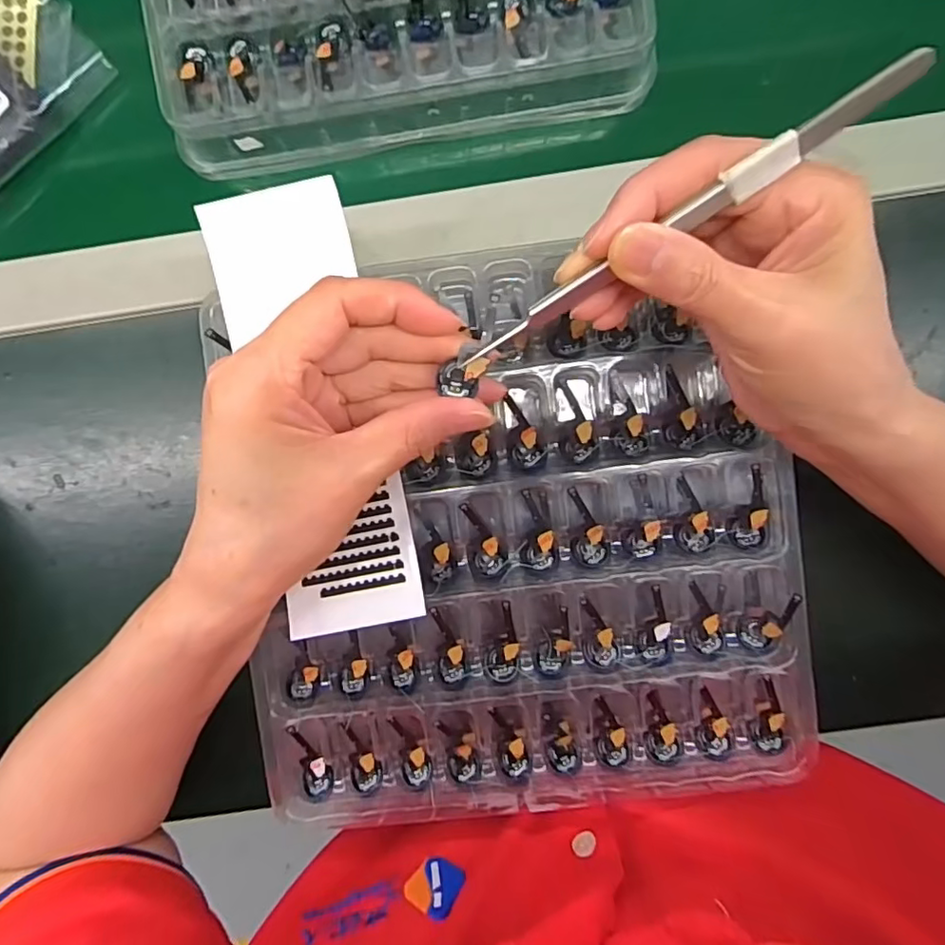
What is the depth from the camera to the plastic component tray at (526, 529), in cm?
27.6
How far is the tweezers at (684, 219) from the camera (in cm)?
18.4
